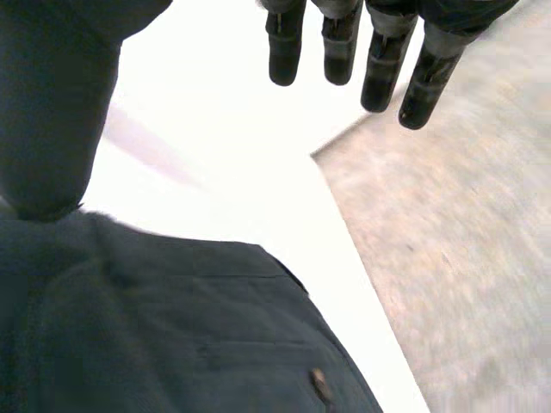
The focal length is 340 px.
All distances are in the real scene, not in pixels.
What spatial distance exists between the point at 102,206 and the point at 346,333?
328mm

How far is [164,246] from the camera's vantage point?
0.26 m

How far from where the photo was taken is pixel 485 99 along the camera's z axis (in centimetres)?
67.9

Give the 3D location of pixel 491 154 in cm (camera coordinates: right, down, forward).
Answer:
(40.8, -9.2, 62.8)

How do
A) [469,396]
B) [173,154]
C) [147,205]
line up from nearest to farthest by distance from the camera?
[147,205]
[173,154]
[469,396]

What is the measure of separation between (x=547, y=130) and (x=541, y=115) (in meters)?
0.03

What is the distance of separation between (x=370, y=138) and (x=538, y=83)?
0.33m

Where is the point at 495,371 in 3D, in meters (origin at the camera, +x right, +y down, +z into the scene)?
(0.329, 0.248, 0.496)

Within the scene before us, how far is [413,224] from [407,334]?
0.680 feet

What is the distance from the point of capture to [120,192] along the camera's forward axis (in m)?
0.25

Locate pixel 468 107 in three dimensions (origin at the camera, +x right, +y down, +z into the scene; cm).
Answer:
(40.5, -19.8, 69.4)

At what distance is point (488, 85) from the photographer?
68.7 cm

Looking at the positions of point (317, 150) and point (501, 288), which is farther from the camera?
point (317, 150)

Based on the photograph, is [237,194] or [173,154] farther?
[237,194]

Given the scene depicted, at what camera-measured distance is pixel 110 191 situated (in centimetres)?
24.7

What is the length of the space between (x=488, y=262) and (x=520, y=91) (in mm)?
343

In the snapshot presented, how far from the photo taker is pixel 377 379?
0.42m

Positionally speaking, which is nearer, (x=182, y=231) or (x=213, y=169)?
(x=182, y=231)

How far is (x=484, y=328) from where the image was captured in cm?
52.5

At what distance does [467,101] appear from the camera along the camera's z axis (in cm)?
70.1

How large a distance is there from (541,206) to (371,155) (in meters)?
0.35

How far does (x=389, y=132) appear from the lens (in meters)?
0.80

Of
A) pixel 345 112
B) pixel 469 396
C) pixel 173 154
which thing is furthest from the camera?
pixel 345 112
